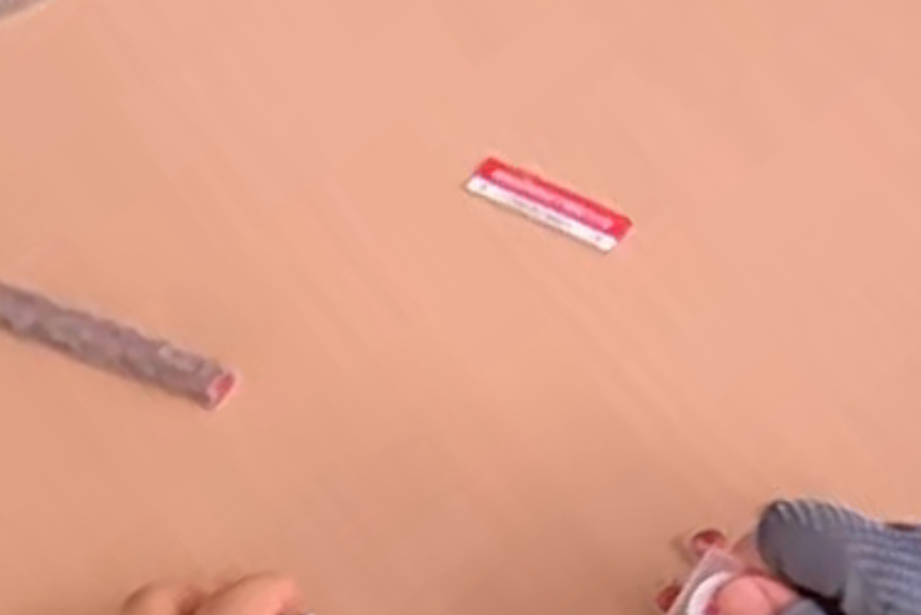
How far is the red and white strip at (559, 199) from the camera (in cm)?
64.4
